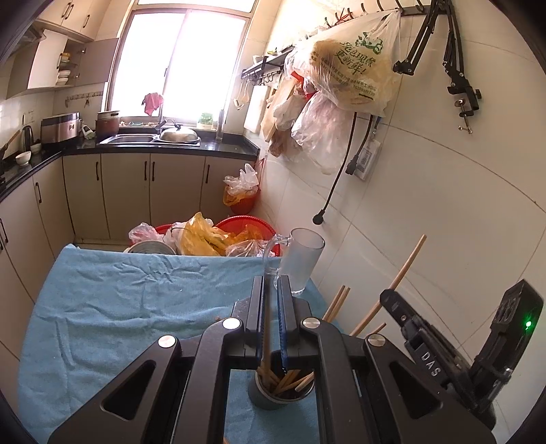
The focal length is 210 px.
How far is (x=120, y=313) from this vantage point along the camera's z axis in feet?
1.015

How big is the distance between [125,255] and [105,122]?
1.413 m

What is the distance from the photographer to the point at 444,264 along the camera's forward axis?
12.25 inches

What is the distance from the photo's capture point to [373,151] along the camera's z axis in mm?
485

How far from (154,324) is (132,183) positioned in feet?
3.868

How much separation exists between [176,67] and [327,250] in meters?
1.860

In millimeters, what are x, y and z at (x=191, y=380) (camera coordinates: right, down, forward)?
(-24, 46, 48)

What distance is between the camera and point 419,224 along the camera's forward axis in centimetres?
37.5

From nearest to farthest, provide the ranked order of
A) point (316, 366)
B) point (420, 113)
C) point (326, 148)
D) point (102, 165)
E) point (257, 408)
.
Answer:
point (316, 366)
point (257, 408)
point (420, 113)
point (326, 148)
point (102, 165)

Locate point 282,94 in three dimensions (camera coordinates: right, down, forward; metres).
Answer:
(0.053, -0.628, 0.847)

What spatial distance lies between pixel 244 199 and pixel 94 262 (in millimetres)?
934

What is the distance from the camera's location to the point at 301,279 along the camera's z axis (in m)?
0.481

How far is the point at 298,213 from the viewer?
0.864 meters

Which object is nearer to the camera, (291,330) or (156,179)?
(291,330)

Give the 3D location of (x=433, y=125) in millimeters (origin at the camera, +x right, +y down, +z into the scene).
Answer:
(355, -224, 316)

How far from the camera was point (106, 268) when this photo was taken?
37.9 cm

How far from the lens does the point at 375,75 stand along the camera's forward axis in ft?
1.110

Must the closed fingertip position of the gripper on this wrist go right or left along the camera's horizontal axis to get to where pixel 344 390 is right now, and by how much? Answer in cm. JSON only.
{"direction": "right", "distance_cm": 2.2}

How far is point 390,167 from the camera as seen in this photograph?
0.445 metres

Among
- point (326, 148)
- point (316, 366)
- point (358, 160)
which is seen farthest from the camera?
point (326, 148)

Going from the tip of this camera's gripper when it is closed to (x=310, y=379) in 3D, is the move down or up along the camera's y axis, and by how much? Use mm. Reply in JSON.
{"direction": "down", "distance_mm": 168}

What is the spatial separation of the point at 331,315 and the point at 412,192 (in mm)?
339

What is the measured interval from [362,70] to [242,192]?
0.952 metres

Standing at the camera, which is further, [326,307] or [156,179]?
[156,179]

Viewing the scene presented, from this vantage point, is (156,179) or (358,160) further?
(156,179)

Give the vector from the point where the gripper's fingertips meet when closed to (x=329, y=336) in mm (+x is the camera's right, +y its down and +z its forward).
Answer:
(22, 7, -60)

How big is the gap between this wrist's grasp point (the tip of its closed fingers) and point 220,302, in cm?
33.5
